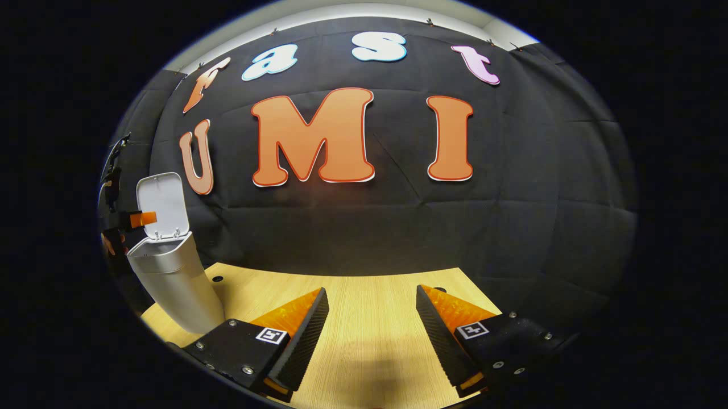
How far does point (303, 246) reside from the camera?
566mm

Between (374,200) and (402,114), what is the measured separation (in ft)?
0.993

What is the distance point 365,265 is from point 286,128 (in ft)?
1.833

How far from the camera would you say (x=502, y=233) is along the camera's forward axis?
583 mm

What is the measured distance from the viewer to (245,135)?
441mm

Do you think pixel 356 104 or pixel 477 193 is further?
pixel 477 193

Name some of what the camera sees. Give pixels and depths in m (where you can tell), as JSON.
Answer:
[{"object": "counter", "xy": [364, 317], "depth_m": 0.406}, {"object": "bin", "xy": [170, 278]}]

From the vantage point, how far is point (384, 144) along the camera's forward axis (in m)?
0.476

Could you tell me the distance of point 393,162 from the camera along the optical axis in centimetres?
49.3

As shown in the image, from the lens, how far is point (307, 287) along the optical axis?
0.539 m

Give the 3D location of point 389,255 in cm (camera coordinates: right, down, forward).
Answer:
(8.6, 17.4, 59.0)

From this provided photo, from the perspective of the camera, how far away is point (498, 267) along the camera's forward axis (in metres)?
0.619

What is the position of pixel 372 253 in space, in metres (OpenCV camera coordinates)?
(0.028, 0.165, 0.584)

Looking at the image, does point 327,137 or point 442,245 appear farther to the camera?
point 442,245

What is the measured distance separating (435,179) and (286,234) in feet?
1.677

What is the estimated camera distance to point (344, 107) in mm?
433

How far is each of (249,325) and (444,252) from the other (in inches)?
25.54

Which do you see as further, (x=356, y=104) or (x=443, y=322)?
(x=356, y=104)
